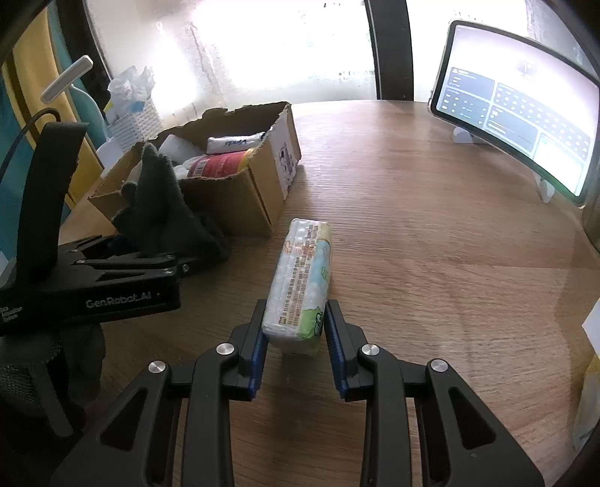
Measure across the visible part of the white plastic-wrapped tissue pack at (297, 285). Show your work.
Physical size ~ 2.5 cm
Edges: (272, 282), (327, 290)
Apparent size = sqrt((327 - 272)**2 + (290 - 282)**2) = 56 px
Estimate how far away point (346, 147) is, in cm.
24.4
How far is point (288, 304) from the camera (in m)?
0.09
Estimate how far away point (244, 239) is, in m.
0.19
